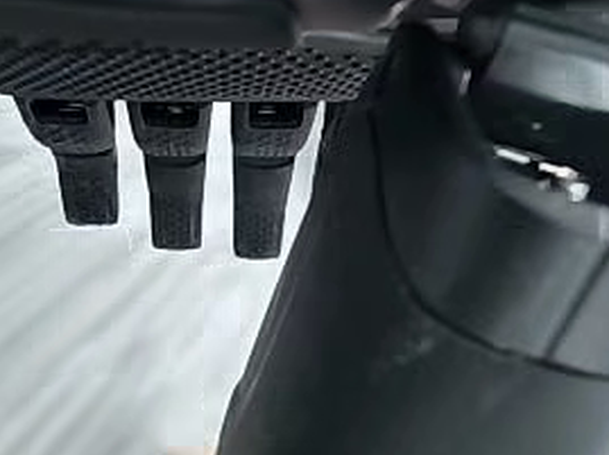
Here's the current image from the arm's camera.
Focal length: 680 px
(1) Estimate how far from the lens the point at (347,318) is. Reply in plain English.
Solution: Its depth is about 6.2cm.
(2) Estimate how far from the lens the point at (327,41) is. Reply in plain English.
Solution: Its depth is about 7.2cm.
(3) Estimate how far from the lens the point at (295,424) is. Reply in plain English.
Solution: Its depth is about 6.8cm.
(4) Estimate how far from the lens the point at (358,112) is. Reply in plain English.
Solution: Its depth is about 6.4cm.
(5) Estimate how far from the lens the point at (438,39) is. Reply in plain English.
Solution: Its depth is about 6.1cm.
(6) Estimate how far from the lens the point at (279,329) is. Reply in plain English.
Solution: Its depth is about 7.0cm.
